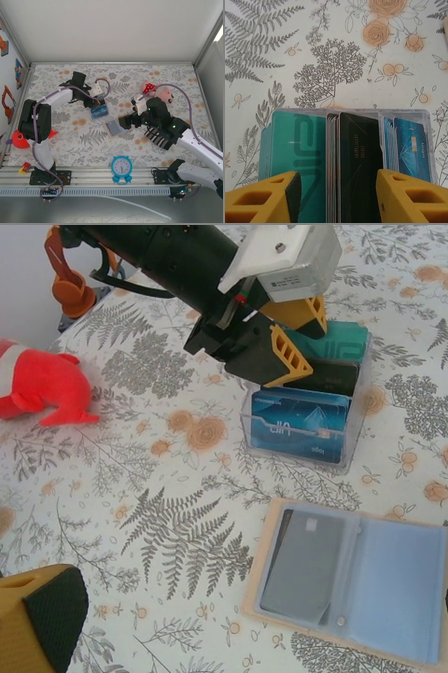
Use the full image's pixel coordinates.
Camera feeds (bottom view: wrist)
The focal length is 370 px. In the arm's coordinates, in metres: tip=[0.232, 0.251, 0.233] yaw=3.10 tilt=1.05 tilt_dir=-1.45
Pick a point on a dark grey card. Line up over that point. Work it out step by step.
Dark grey card: at (303, 564)
Going straight down, the gripper lands at: (347, 646)
Offset right in the picture ≈ -0.029 m
Offset up in the picture ≈ 0.060 m
Picture right, in the arm's axes = (cos(yaw), sin(yaw)) = (cos(3.10), sin(3.10)) = (-0.999, 0.042)
Picture up, in the arm's axes = (-sin(yaw), cos(yaw)) = (-0.042, -0.999)
Move = offset right * picture right + offset up * picture up = -0.029 * (-0.999, 0.042) + 0.060 * (-0.042, -0.999) = (0.026, -0.061) m
Goal = tip + move = (0.232, 0.251) + (0.026, -0.061) = (0.258, 0.190) m
Length of the move = sqrt(0.026^2 + (-0.061)^2) = 0.066 m
Lined up before the move (within 0.02 m)? 0.066 >= 0.02, so no
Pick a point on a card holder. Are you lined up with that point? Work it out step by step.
Card holder: at (404, 575)
Going straight down, the gripper lands at: (347, 646)
Offset right in the picture ≈ 0.048 m
Offset up in the picture ≈ 0.046 m
Picture right, in the arm's axes = (cos(yaw), sin(yaw)) = (cos(3.10), sin(3.10)) = (-0.999, 0.042)
Picture up, in the arm's axes = (-sin(yaw), cos(yaw)) = (-0.042, -0.999)
Move = offset right * picture right + offset up * picture up = 0.048 * (-0.999, 0.042) + 0.046 * (-0.042, -0.999) = (-0.050, -0.044) m
Goal = tip + move = (0.232, 0.251) + (-0.050, -0.044) = (0.182, 0.207) m
Length of the move = sqrt((-0.050)^2 + (-0.044)^2) = 0.067 m
Lined up (within 0.02 m)? 0.067 >= 0.02, so no
